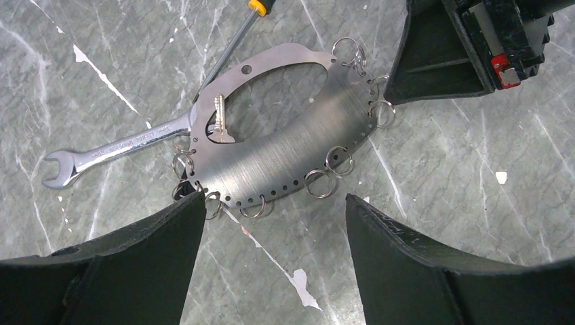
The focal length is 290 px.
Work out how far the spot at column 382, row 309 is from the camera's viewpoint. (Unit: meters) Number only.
0.093
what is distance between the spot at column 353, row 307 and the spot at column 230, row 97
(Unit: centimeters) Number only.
19.8
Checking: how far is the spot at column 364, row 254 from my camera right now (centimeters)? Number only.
11.4
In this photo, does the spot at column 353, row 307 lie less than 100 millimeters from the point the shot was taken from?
no
